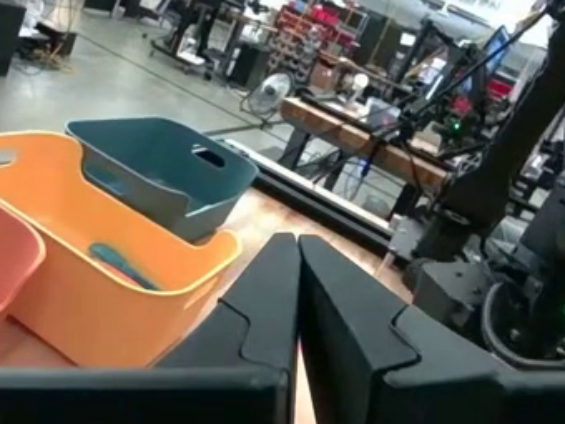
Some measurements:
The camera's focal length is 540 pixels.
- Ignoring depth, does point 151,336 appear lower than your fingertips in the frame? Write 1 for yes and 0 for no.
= 1
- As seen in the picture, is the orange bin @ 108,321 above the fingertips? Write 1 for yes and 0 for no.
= 0
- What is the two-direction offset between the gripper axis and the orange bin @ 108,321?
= 9.5 cm to the left and 13.3 cm down
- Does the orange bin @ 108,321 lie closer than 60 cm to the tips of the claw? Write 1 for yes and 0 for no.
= 1
